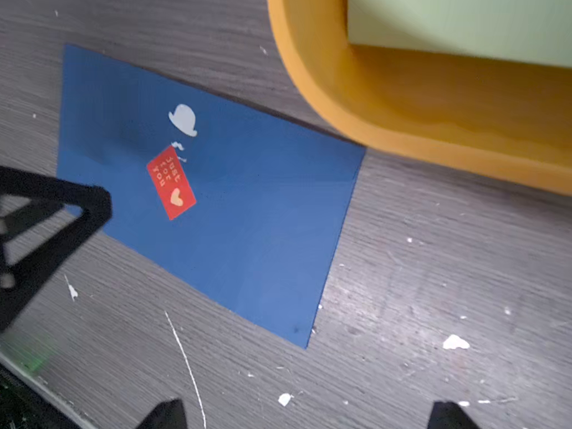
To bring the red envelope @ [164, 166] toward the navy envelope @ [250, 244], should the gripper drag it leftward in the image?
no
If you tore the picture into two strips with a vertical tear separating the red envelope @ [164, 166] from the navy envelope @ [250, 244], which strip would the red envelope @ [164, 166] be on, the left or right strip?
left
